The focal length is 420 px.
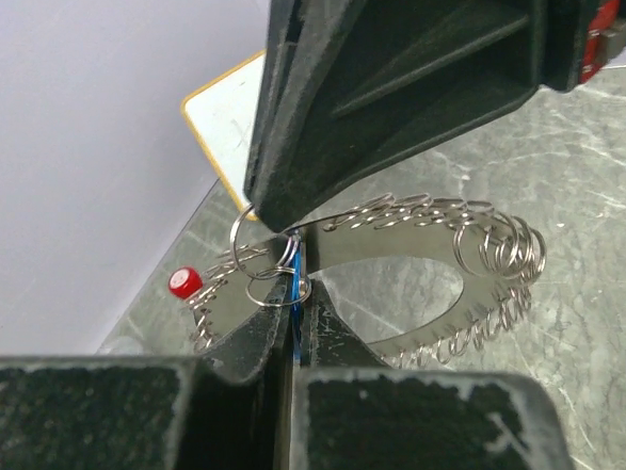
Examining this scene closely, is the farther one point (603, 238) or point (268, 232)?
point (268, 232)

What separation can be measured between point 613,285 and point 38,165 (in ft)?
2.00

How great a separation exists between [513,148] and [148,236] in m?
0.51

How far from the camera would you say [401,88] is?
0.11 m

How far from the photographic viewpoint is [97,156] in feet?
1.80

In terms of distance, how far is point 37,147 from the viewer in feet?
1.61

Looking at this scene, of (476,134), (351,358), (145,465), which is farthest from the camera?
(476,134)

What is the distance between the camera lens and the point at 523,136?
1.632 feet

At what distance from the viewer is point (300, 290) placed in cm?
12.7

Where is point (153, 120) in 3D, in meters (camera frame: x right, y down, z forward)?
(-0.232, -0.166, 0.611)

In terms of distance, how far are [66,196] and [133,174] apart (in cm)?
9.8

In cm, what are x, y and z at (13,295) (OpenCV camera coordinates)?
(-34.7, 7.1, 48.5)

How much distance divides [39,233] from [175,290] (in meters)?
0.20

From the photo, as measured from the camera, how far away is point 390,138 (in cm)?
11.5

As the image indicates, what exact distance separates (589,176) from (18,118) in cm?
62.2

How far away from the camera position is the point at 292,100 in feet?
0.31

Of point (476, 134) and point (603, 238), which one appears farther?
point (476, 134)

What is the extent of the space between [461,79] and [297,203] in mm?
55

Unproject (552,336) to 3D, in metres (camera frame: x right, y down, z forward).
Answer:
(0.201, 0.085, 0.342)

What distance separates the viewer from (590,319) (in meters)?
0.34

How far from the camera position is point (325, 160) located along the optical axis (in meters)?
0.11

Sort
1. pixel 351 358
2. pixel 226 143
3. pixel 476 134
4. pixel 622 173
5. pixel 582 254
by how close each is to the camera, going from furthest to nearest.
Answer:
pixel 226 143 > pixel 476 134 > pixel 622 173 > pixel 582 254 > pixel 351 358

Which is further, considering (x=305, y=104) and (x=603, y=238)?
(x=603, y=238)
